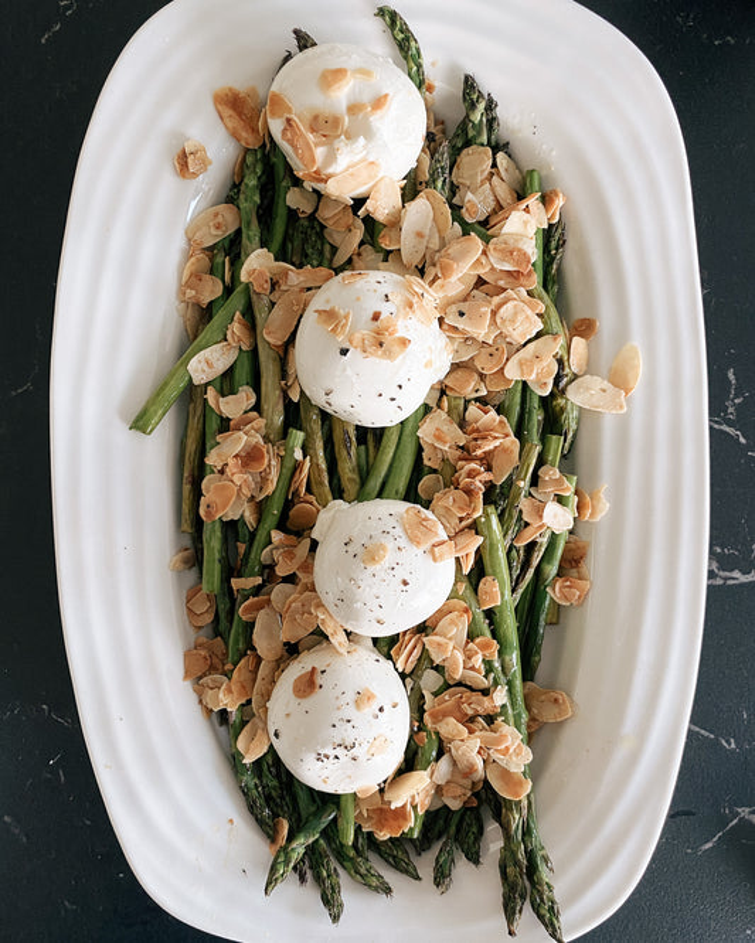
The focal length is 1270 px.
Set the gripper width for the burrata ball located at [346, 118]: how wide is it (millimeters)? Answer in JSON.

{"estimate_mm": 64}

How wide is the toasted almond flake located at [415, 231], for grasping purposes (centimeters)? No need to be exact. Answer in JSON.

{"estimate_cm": 1}

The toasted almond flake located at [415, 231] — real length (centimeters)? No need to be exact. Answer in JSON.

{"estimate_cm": 3}

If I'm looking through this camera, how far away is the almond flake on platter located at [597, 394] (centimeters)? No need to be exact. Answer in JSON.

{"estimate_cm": 53}

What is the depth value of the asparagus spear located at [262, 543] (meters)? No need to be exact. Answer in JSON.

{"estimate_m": 0.53}

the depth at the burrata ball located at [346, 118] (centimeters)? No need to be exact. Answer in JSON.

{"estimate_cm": 49}

